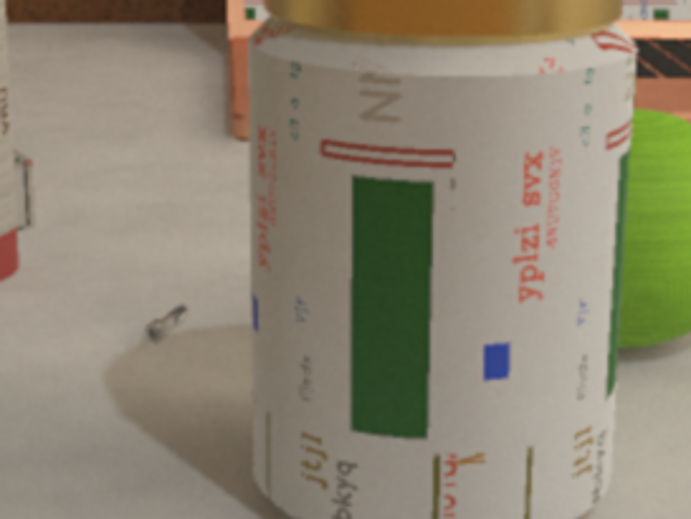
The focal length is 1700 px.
> Find the distance between pixel column 451, row 421 and the camera.
about 0.349 m
> Which lies at a shorter distance from the camera: pixel column 239, row 254 or the jar at pixel column 436, row 234?
the jar at pixel column 436, row 234
> Please tell me the depth of pixel column 165, row 398 as seen from the camera.
about 0.453 m
